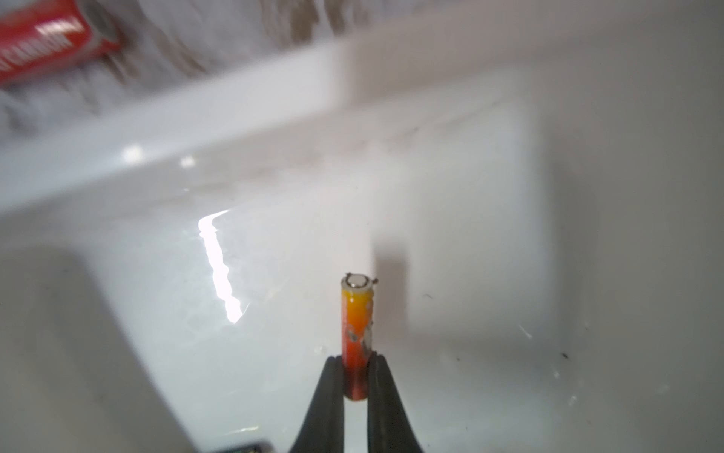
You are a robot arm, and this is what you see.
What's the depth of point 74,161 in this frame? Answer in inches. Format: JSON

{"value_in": 3.4}

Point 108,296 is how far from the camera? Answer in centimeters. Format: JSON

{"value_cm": 9.9}

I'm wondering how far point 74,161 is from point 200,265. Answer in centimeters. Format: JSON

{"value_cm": 5.2}

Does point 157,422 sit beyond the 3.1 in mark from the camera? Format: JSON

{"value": true}

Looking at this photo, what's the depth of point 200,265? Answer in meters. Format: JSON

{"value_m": 0.095}

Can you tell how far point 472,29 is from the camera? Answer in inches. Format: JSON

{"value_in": 3.0}

